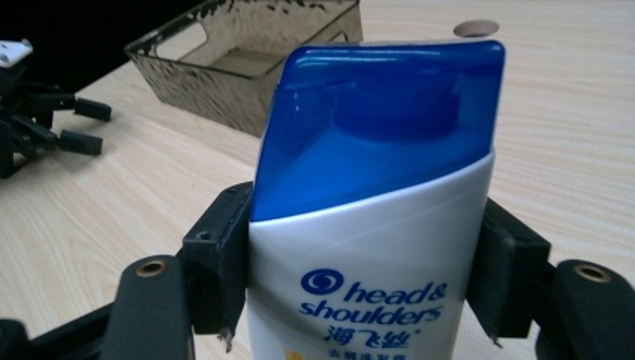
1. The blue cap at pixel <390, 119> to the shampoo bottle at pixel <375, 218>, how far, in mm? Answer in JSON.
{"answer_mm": 20}
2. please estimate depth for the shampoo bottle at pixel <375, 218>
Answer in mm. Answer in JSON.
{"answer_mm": 65}
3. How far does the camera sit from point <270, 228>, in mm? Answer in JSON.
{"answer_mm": 72}
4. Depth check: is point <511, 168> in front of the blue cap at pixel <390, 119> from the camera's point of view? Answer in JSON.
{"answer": false}
